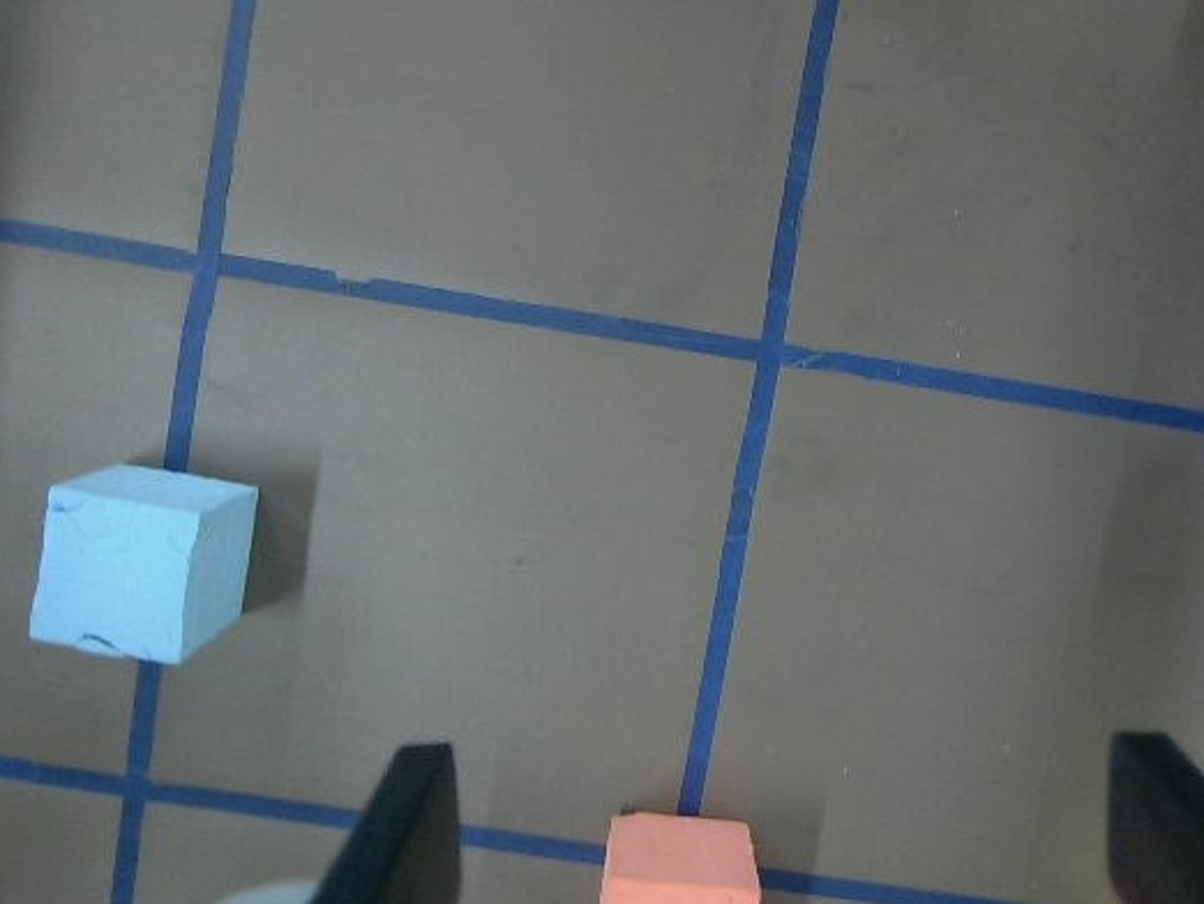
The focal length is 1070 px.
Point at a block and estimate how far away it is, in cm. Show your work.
Pixel: (146, 550)
Endpoints: (45, 549), (244, 579)
Span in the image = √((244 − 45)² + (579 − 549)²) = 201 px
True span ≈ 7.7 cm
Depth = focal length × true span ÷ span in the image = 1070 × 7.7 ÷ 201 = 41.0 cm
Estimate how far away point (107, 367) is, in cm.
46.3
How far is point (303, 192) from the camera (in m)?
0.459
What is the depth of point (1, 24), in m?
0.450
